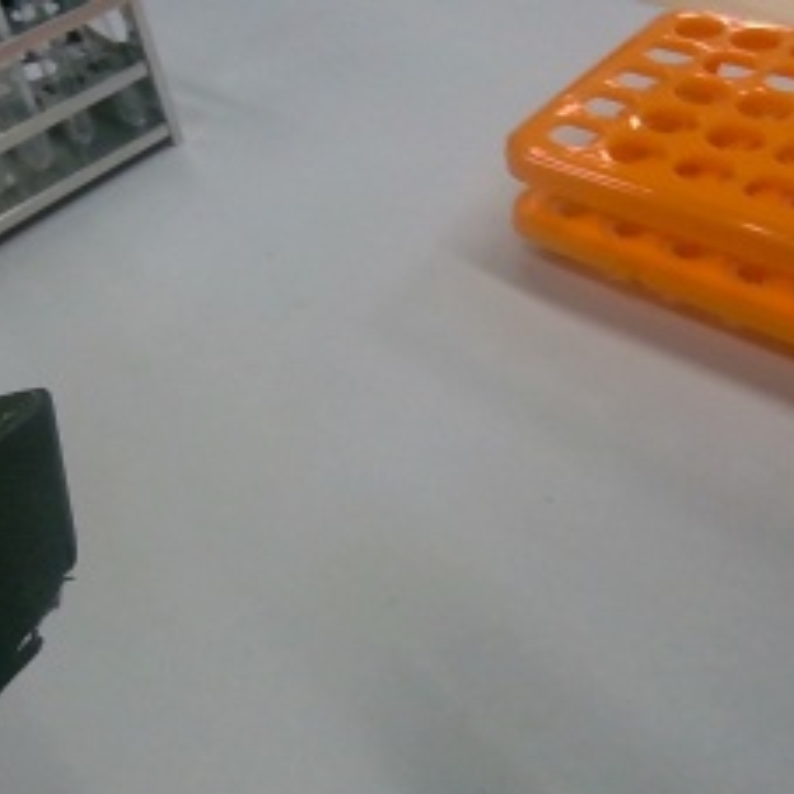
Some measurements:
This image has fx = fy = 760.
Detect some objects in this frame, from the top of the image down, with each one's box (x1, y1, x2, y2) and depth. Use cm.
1. glass test tube: [17, 0, 94, 147]; 32.2 cm
2. glass test tube: [80, 10, 154, 126]; 33.8 cm

